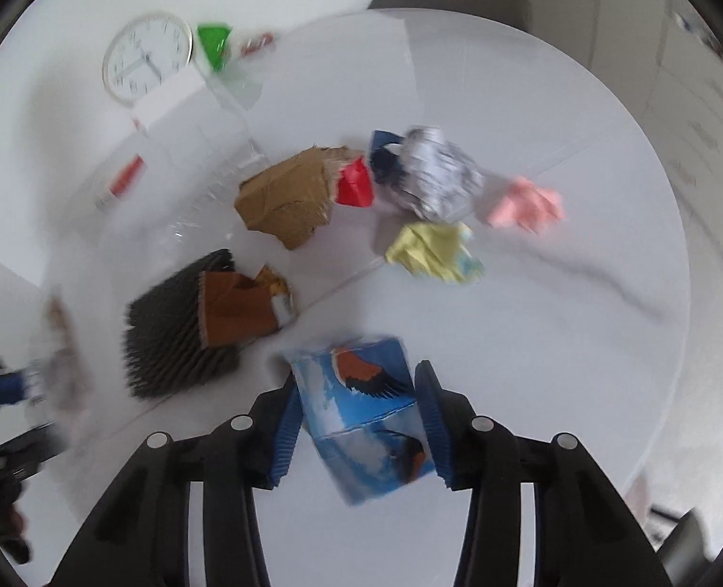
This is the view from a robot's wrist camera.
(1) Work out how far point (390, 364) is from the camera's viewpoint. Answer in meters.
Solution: 0.106 meters or so.
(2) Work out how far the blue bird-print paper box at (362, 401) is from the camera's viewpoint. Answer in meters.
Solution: 0.104 meters or so.
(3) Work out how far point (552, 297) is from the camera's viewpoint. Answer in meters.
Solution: 0.157 meters or so.
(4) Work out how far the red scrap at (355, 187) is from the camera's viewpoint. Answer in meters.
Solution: 0.197 meters or so.
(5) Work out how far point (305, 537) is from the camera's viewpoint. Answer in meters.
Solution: 0.132 meters or so.
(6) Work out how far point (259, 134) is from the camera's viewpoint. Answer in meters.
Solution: 0.305 meters or so.
